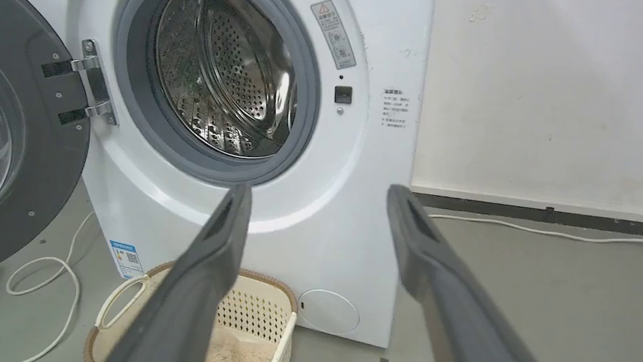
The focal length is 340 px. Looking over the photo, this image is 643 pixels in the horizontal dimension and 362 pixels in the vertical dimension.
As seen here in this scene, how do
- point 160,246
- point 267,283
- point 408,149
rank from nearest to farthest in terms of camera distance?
point 408,149, point 267,283, point 160,246

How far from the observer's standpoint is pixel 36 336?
2.177 feet

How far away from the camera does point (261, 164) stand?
0.544 m

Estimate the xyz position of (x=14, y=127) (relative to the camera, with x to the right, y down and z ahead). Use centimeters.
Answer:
(-43.1, -7.5, 45.0)

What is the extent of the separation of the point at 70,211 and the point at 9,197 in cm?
69.6

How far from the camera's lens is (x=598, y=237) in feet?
3.001

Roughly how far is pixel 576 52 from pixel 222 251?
38.45 inches

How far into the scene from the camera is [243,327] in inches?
26.05

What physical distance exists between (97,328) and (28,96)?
0.360m

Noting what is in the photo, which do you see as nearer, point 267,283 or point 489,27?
point 267,283

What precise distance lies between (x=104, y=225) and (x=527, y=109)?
102.2cm

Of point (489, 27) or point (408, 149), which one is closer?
point (408, 149)

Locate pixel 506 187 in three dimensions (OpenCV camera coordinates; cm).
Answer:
(52.2, 1.6, 96.7)

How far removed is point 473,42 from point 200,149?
0.687 m

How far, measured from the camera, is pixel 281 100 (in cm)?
85.6

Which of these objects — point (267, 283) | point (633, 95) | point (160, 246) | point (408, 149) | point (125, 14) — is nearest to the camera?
point (408, 149)

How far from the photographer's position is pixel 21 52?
0.434m

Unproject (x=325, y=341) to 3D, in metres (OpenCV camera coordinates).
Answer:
(0.009, 0.313, 0.667)

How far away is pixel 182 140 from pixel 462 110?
0.703 meters

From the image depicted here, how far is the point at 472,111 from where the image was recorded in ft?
2.951

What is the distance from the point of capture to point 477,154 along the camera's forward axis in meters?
0.947

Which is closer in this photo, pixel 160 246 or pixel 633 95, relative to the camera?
pixel 160 246

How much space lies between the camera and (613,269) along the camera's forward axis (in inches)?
32.25
